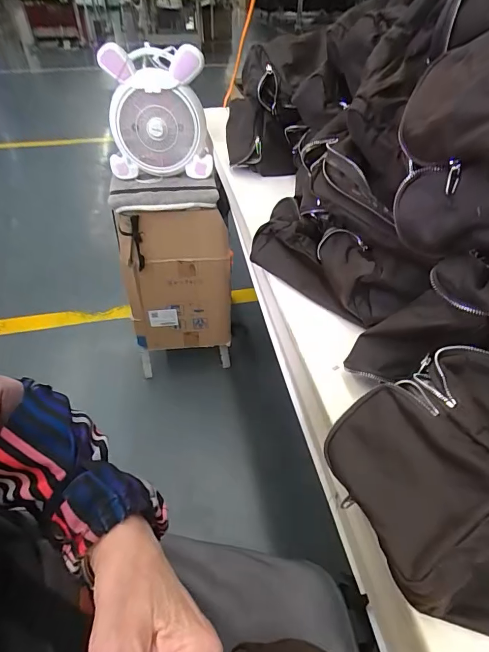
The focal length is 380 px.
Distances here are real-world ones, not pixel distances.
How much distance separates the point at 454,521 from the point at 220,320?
92.3 centimetres

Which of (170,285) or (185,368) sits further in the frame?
(185,368)

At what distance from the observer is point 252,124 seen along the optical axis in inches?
30.68

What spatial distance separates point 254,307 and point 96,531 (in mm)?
1330

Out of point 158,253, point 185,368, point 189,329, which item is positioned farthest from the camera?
point 185,368

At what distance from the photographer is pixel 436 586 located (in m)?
0.235

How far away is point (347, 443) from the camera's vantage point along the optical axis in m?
0.329

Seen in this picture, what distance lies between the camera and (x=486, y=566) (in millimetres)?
277

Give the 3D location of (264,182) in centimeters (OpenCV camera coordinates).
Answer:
(4.3, -31.0, 83.0)

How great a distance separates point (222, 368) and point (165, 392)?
211 millimetres

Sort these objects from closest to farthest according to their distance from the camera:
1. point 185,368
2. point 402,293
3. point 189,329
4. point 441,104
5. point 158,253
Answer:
point 441,104
point 402,293
point 158,253
point 189,329
point 185,368

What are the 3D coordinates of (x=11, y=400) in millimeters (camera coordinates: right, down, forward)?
(-184, 59, 303)

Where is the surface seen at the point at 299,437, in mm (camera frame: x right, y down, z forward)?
(165, 336, 1159)

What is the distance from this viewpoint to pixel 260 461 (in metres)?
1.191

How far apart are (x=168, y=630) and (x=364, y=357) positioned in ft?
0.912

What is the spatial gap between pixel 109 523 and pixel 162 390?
1.103m

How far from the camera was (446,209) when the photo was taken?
33.3cm

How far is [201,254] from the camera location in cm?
100.8

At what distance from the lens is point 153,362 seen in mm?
1297

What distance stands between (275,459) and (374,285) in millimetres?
875

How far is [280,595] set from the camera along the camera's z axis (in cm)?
37.8

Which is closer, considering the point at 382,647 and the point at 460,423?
the point at 460,423

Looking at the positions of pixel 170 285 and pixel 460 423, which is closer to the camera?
pixel 460 423
